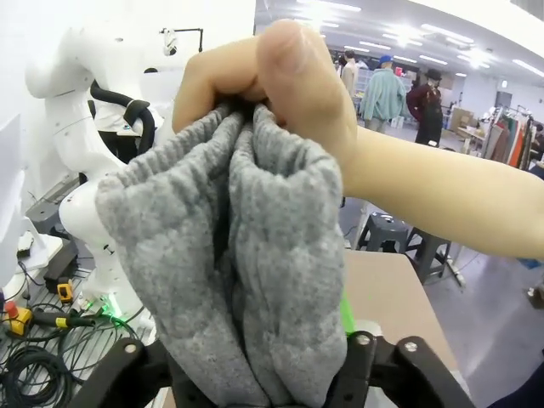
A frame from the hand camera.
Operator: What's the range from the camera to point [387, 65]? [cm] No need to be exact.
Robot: approximately 332 cm
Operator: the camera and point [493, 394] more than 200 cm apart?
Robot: no
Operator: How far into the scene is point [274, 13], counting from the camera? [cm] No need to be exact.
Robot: approximately 521 cm
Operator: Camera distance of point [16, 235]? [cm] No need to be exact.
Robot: approximately 69 cm
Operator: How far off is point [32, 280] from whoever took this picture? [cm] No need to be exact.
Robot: approximately 74 cm
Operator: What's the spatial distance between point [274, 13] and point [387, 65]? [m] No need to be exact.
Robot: approximately 3.16 m
